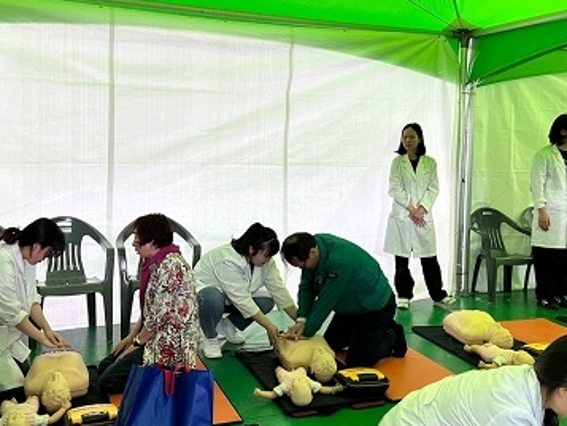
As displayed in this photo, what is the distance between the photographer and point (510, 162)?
6.07 m

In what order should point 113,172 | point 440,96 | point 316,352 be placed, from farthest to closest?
point 440,96
point 113,172
point 316,352

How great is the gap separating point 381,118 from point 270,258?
1983mm

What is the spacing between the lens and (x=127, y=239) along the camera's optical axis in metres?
4.81

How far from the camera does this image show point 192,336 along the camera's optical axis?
2.69m

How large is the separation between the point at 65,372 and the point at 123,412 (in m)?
0.80

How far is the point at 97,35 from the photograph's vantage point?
15.5ft

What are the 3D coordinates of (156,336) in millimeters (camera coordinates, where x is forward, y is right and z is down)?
(2691, -512, 499)

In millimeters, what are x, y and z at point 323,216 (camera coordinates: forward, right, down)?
(5440, 329, 34)

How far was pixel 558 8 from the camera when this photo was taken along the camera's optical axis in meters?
4.71

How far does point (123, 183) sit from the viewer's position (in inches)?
191

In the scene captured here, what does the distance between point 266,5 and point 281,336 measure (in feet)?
8.04

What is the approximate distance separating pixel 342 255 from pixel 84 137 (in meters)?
2.08

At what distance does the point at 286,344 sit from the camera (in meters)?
3.86

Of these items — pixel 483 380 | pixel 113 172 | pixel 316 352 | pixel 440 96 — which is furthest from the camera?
pixel 440 96

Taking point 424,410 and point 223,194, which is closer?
point 424,410

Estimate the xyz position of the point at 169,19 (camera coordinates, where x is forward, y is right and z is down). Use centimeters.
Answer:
(489, -82, -138)

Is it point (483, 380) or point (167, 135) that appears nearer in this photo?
point (483, 380)

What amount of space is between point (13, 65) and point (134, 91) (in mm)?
784

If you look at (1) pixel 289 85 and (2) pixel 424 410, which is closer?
(2) pixel 424 410

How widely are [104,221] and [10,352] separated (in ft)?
4.55

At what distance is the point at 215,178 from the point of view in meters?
5.09

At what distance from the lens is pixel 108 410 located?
2.99m
